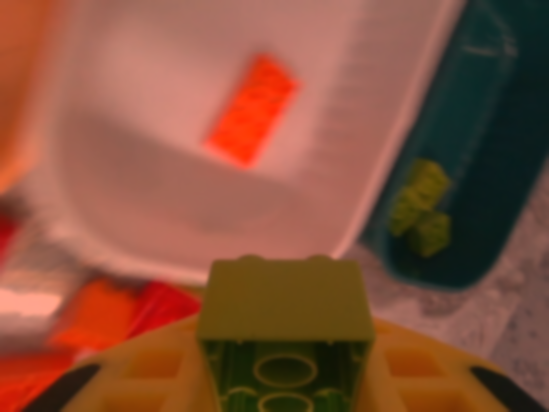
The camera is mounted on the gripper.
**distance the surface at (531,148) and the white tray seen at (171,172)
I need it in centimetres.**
29.0

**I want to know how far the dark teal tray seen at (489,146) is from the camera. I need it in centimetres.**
30.8

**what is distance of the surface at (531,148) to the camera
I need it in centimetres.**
28.1

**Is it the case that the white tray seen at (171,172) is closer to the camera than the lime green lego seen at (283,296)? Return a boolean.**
false

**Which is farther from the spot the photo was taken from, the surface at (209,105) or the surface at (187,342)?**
surface at (209,105)

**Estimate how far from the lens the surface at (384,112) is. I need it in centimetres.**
19.7

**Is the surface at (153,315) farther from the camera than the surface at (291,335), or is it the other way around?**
surface at (153,315)

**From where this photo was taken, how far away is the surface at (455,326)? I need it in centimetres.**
42.6

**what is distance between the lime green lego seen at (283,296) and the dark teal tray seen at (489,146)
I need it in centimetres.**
31.5

